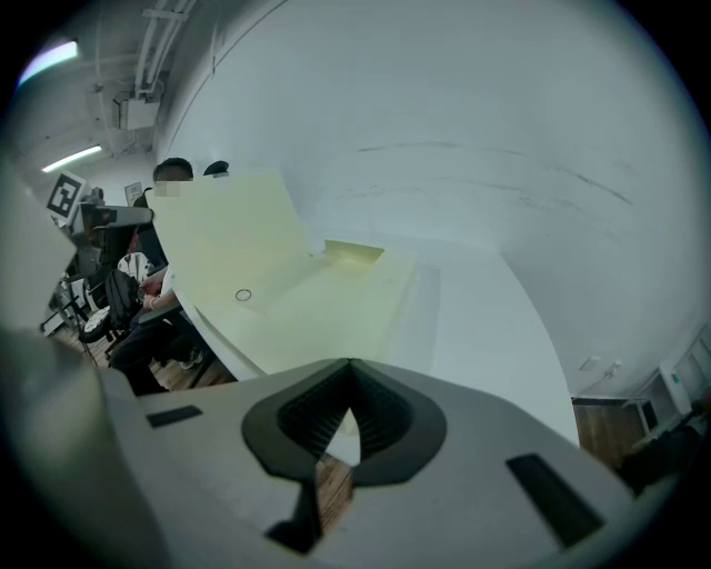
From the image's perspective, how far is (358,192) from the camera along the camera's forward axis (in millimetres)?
587

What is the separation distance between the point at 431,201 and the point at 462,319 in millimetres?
413

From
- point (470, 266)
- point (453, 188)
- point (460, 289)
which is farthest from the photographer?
point (453, 188)

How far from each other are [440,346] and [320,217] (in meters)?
0.69

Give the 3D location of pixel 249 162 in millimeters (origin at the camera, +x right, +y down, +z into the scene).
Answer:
(-629, -696, 765)

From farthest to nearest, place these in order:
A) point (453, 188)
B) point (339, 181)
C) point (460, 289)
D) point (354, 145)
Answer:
point (339, 181) > point (354, 145) > point (453, 188) > point (460, 289)

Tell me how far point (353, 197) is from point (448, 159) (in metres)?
0.35

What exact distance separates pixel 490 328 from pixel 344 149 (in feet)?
2.25

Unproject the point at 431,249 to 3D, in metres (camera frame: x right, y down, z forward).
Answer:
(0.222, -0.094, 0.468)

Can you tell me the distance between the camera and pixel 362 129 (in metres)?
0.46

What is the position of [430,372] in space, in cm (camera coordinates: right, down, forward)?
(8.4, 10.4, 16.8)

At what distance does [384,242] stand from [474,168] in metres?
0.37

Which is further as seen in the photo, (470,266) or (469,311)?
(470,266)

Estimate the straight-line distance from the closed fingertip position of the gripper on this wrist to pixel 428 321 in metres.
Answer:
0.17

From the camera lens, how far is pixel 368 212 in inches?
23.86

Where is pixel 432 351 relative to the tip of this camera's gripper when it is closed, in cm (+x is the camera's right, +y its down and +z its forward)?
(10.3, 3.6, 8.5)

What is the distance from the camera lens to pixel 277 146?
0.64 meters

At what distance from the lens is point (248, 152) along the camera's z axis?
2.405ft

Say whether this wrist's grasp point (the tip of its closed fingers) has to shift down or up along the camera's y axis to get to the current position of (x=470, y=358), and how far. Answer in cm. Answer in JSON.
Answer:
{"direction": "down", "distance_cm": 4.2}

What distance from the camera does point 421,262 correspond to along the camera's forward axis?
399 mm

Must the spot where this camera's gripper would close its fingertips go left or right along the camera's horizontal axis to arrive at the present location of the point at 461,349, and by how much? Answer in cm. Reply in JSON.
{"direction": "right", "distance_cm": 14.2}

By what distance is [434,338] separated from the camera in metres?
0.21

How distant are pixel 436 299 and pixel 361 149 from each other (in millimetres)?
556

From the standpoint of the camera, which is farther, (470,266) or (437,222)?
(437,222)

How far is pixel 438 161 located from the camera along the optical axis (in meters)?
0.42

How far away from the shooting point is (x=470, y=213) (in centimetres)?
44.4
